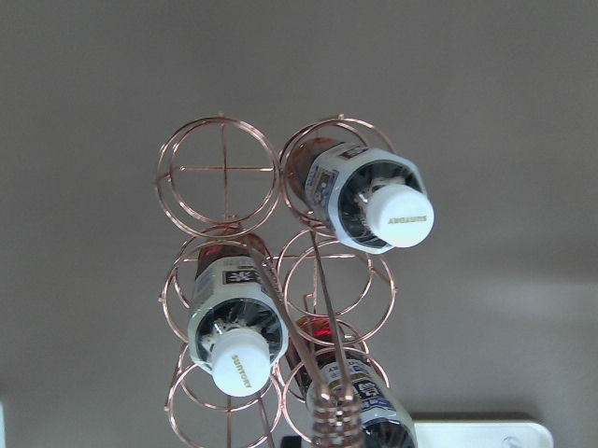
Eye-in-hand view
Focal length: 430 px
Relative to the camera, the spot at pixel (551, 32) sits at a depth of 54.8 centimetres.
The photo places the spot at pixel (250, 99) at a depth of 54.3 centimetres.
The camera is separated from the spot at pixel (508, 177) by 56.1 centimetres.
The distance between the lens and the spot at pixel (532, 147) is 55.9 centimetres.
The estimated distance from the spot at pixel (102, 344) to the spot at pixel (508, 177) is 56.8 centimetres.
